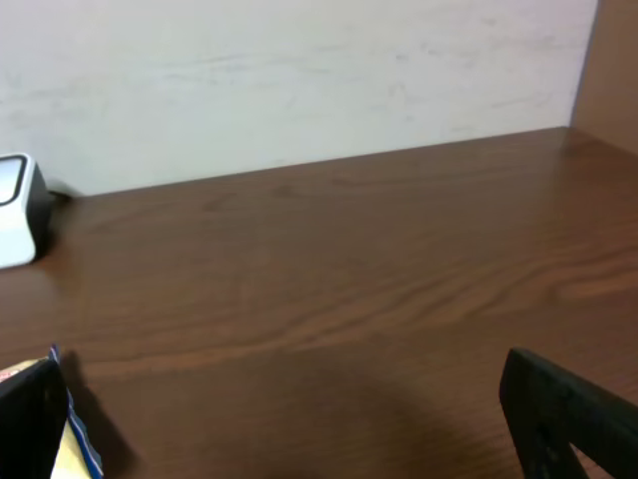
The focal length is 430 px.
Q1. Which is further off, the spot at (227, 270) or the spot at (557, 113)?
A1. The spot at (557, 113).

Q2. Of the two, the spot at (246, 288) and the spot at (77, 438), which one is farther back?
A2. The spot at (246, 288).

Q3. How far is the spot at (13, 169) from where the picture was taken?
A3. Approximately 449 millimetres.

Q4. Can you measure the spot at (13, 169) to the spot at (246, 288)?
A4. Approximately 309 millimetres.

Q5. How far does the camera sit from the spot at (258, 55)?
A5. Approximately 533 millimetres.

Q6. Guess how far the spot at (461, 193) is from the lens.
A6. Approximately 517 millimetres.

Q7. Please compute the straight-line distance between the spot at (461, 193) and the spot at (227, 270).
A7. Approximately 287 millimetres.

